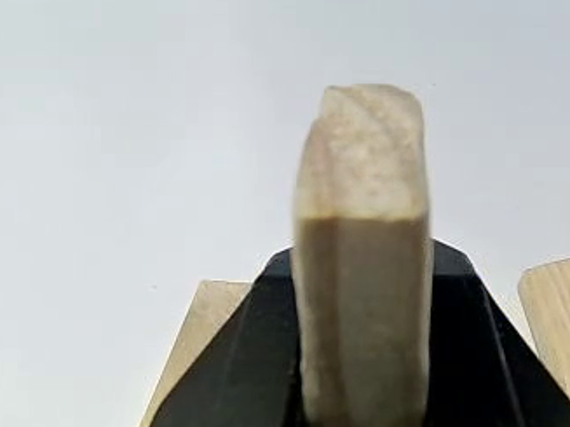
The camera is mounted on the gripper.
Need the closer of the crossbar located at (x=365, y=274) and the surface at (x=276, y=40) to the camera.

The crossbar located at (x=365, y=274)

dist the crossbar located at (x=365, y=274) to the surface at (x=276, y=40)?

Approximately 15.2 in

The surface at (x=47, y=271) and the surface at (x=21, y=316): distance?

Approximately 1.0 in

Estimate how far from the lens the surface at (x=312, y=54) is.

Approximately 15.3 in

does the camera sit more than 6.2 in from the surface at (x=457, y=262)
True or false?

False

